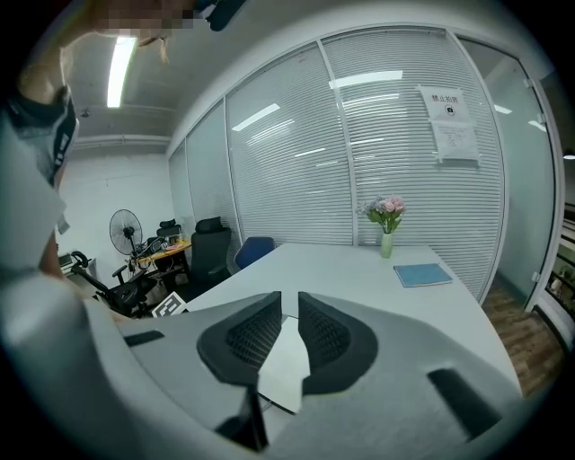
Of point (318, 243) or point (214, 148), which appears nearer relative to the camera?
point (318, 243)

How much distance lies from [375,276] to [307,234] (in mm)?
577

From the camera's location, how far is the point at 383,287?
406 millimetres

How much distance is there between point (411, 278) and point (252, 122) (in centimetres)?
150.1

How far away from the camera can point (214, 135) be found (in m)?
1.28

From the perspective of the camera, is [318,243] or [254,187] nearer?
[318,243]

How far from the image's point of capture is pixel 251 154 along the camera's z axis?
3.558 feet

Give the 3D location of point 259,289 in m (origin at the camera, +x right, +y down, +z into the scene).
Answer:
(-0.125, 0.263, 0.516)

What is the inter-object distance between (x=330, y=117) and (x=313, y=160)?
313 millimetres

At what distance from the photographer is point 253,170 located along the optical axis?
110.8cm

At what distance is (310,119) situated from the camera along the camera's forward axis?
0.78m

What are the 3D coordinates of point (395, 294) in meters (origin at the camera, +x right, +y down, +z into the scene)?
(0.353, 0.229, 0.353)

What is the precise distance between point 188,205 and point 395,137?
266.8cm

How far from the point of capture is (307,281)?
20.98 inches

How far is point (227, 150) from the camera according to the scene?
1201 mm

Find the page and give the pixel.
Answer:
[286,365]

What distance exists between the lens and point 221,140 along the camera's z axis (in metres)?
1.23

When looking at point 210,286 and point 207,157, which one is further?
point 207,157
